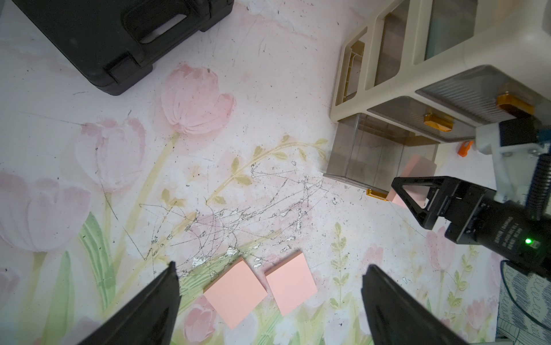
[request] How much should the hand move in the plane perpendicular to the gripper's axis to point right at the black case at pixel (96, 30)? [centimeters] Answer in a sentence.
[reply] You point straight at the black case after moving 19.9 centimeters left and 11.9 centimeters up.
